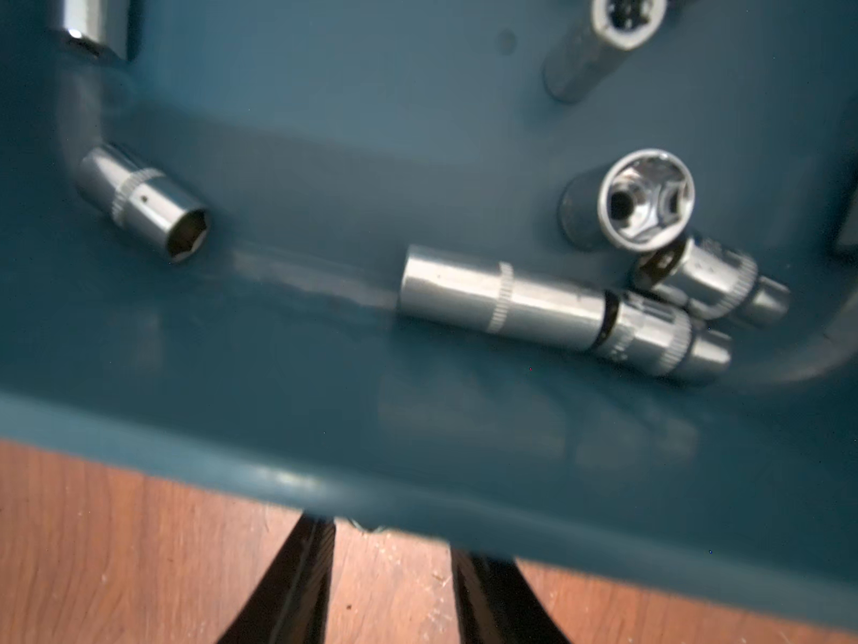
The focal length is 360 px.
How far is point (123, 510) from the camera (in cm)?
11.3
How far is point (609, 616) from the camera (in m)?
0.11
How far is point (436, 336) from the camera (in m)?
0.09
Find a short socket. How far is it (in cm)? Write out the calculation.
Pixel: (145, 202)
Edge pixels: (124, 228), (161, 172)
Span in the image = sqrt((161 - 124)**2 + (228 - 172)**2) = 67 px
Actual span ~ 1.6 cm
Depth = focal length * actual span / span in the image = 360 * 1.6 / 67 = 8.6 cm
